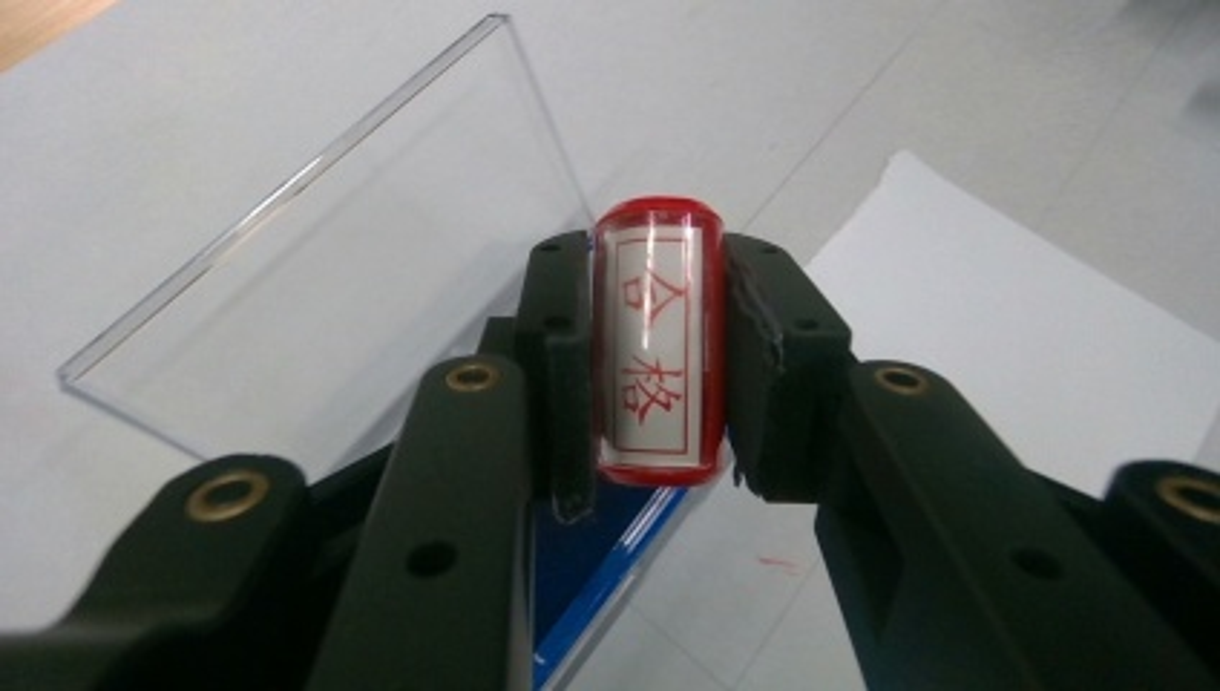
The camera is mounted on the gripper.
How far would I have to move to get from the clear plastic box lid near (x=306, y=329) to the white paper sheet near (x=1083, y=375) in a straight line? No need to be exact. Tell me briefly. About 288 mm apart.
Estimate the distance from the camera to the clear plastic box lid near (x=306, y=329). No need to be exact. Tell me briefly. Close to 231 mm.
